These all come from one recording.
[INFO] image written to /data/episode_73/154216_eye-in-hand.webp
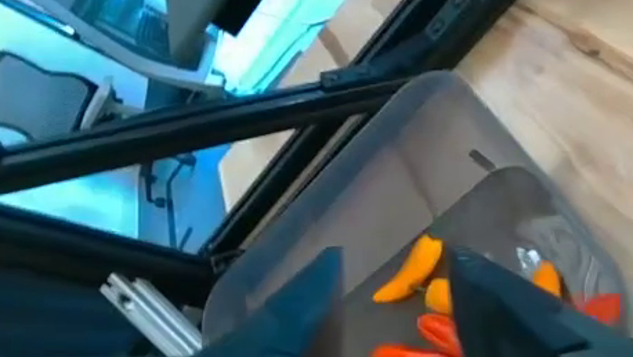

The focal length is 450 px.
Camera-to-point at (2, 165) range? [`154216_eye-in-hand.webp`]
0.265 m
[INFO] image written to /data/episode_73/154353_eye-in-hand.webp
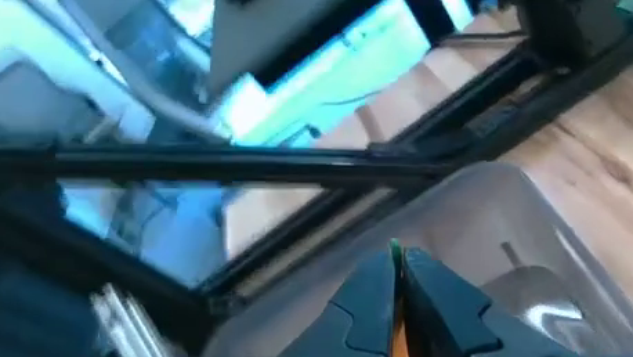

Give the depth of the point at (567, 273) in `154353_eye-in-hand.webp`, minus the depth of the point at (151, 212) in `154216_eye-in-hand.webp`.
-2.702 m
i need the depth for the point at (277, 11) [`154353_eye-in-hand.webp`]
0.655 m
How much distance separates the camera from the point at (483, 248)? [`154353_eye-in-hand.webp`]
0.259 m
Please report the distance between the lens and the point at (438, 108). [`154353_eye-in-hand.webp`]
0.360 m
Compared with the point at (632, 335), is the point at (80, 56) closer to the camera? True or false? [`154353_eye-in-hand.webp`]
False
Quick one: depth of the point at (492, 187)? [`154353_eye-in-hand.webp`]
0.218 m
